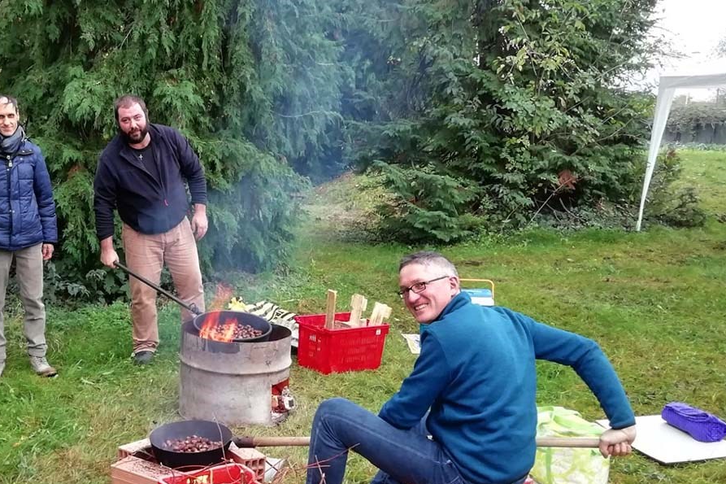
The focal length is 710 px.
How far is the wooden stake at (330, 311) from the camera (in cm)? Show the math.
Opposite edges: (332, 289), (329, 328)
Physical size ≈ 30.2 cm
Size in the image = √((332 - 329)² + (328 - 289)²) = 39 px
Depth = focal length × physical size / size in the image = 710 × 30.2 / 39 = 549.8 cm
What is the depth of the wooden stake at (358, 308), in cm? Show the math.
Opposite edges: (360, 294), (354, 327)
Physical size ≈ 26.3 cm
Size in the image = √((360 - 354)² + (327 - 294)²) = 34 px
Depth = focal length × physical size / size in the image = 710 × 26.3 / 34 = 549.2 cm
